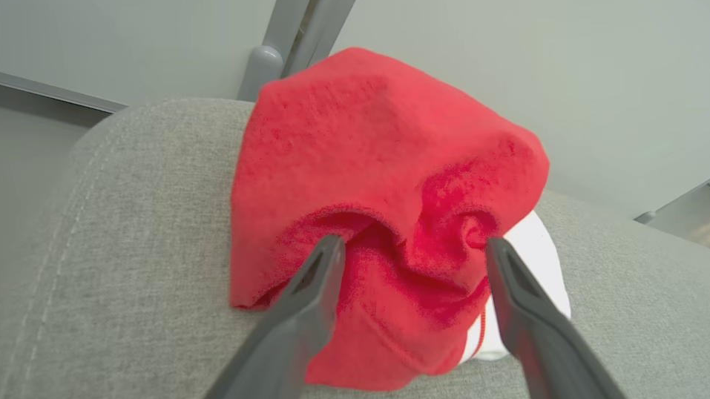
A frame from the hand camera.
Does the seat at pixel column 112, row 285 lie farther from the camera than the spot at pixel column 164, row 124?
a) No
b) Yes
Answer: a)
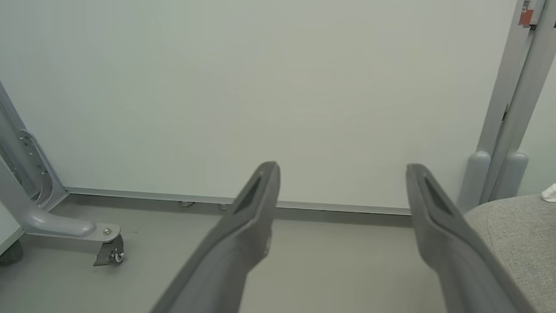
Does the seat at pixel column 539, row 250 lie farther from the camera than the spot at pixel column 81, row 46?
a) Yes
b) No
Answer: b)
